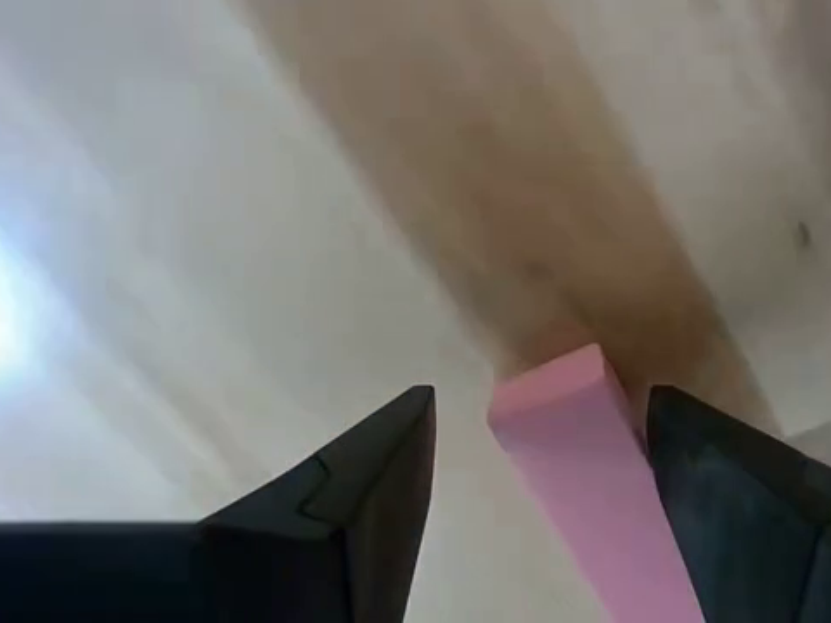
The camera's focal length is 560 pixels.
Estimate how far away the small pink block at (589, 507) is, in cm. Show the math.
True size ≈ 2.1 cm
Endpoints: (555, 525), (651, 477)
Size in pixels = √((651 − 555)² + (525 − 477)²) = 107 px
Depth = focal length × true size / size in pixels = 560 × 2.1 / 107 = 11.0 cm
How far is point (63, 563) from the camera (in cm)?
3.5
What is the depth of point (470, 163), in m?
0.099
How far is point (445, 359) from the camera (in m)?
0.115
